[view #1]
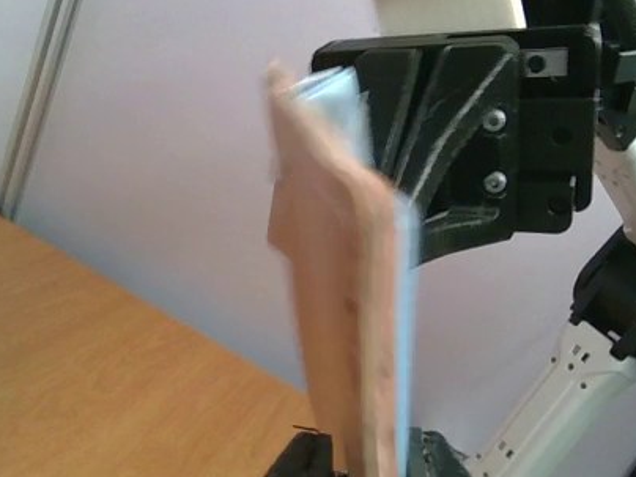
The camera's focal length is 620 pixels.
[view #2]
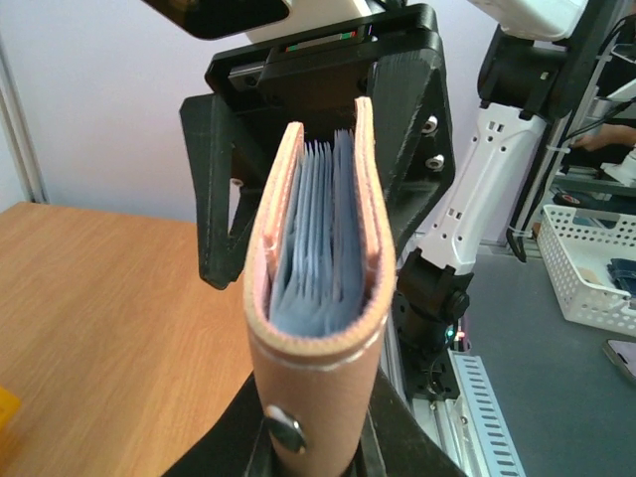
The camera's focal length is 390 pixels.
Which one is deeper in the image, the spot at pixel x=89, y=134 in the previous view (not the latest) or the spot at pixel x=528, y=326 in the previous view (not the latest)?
That's the spot at pixel x=89, y=134 in the previous view (not the latest).

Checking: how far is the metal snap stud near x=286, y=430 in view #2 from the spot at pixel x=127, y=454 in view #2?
Roughly 44.3 centimetres in a straight line.

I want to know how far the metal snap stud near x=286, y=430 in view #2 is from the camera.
5.0 centimetres, roughly.

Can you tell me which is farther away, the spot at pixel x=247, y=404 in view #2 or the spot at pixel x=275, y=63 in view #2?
The spot at pixel x=275, y=63 in view #2 lies farther out.

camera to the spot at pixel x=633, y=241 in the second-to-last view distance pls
I'd say 44.4 centimetres.

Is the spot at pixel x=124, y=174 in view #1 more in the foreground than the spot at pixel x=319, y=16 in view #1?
no

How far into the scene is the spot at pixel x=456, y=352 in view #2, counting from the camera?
55.4 centimetres from the camera.

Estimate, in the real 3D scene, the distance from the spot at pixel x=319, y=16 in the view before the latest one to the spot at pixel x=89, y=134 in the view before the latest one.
38.8 centimetres or so.

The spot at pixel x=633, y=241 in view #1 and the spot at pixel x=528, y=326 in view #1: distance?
They're about 37.5 centimetres apart.

